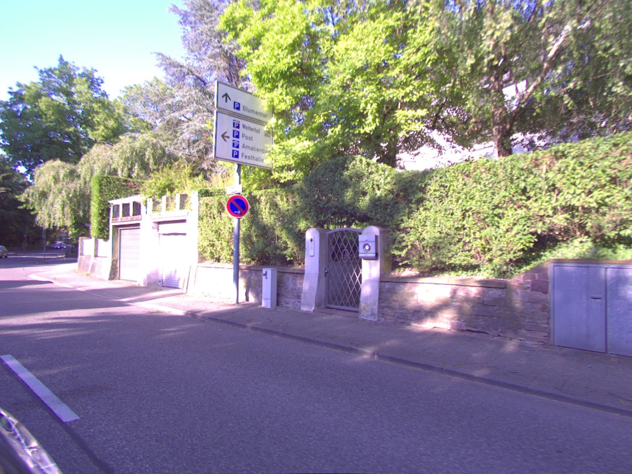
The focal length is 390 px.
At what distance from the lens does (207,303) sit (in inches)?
442

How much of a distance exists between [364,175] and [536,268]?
12.0 feet

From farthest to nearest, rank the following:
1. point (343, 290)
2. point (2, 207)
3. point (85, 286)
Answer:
point (2, 207) > point (85, 286) > point (343, 290)

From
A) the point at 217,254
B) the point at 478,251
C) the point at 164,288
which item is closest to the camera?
the point at 478,251

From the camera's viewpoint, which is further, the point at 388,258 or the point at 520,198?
the point at 388,258

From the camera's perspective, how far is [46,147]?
33799mm

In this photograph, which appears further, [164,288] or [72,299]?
[164,288]

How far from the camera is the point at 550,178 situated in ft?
20.6

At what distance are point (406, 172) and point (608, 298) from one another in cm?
384

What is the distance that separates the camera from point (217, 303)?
11.3m

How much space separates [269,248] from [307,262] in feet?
5.32

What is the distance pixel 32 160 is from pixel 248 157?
3160 cm

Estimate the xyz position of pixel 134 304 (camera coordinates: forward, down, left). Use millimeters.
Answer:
(11907, 1941, 5387)

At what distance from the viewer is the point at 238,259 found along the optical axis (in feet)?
39.6

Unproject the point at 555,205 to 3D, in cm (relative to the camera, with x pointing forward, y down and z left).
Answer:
(594, -47, -368)

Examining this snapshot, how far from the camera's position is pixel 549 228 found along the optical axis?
19.8 feet

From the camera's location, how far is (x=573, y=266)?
563 centimetres

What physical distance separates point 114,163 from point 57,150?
18758 millimetres

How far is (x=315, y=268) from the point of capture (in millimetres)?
9067

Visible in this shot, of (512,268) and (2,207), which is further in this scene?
(2,207)

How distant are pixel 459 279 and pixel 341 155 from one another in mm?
4326

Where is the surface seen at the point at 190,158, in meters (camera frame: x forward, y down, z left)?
(23.92, -4.60, 7.49)

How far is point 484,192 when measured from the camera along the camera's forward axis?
21.9 feet
